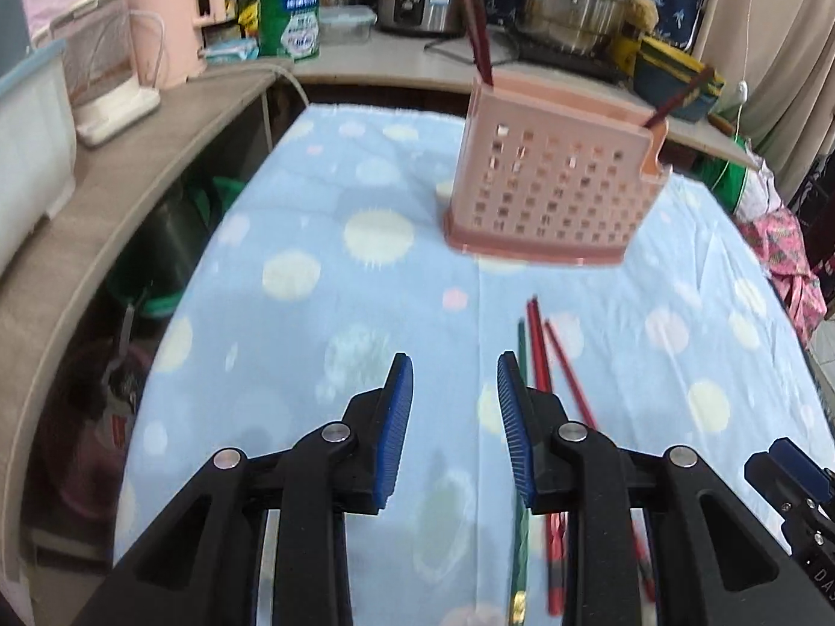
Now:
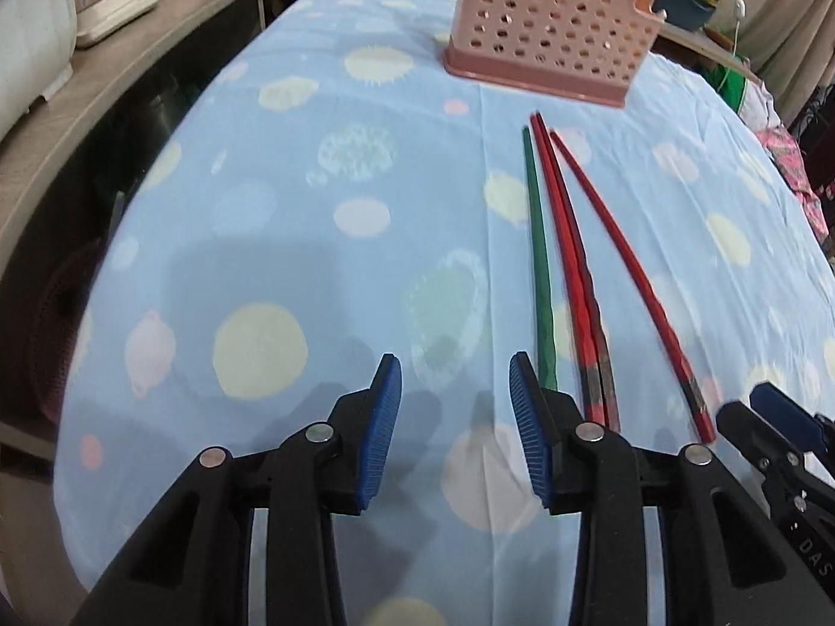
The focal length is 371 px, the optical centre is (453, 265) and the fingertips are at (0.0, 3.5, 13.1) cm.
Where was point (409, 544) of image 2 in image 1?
out of view
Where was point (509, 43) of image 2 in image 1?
[510, 220]
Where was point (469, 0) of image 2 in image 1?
[471, 177]
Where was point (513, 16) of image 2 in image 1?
[515, 194]
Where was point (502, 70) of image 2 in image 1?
[502, 244]
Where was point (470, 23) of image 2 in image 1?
[472, 200]
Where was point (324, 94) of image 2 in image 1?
[325, 286]
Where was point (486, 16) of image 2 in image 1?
[488, 195]
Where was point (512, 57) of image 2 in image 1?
[513, 233]
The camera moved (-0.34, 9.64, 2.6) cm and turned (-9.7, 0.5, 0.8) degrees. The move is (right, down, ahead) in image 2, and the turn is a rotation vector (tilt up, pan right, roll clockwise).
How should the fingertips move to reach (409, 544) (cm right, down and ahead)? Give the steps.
Match in image 1: out of view, so can't triangulate
Depth ≈ 11.3 cm
Right of the camera ≈ -1.7 cm
Down from the camera ≈ 10.8 cm
Offset = (right, down, depth) - fingertips = (-1.7, 10.8, 11.3) - (0.0, 3.5, 13.1) = (-1.7, 7.3, -1.8) cm
Between the fingers? no
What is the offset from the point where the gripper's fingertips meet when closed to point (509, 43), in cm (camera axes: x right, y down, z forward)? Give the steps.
Match in image 1: (510, 220)
Lens distortion: too large to triangulate
Depth ≈ 26.5 cm
Right of the camera ≈ 4.6 cm
Down from the camera ≈ -18.4 cm
Offset = (right, down, depth) - fingertips = (4.6, -18.4, 26.5) - (0.0, 3.5, 13.1) = (4.6, -21.9, 13.4) cm
Between the fingers? no
